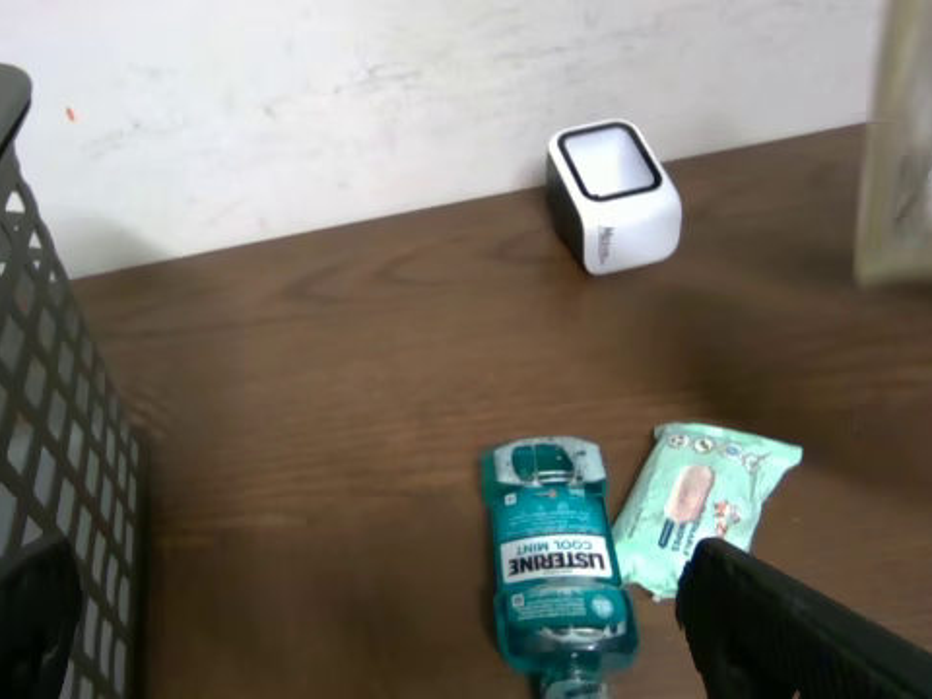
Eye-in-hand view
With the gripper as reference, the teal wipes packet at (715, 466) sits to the right.
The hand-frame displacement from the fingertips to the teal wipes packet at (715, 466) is 8.0 inches to the right, 6.1 inches down and 9.2 inches forward.
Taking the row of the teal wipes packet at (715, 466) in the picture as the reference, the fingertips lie below it.
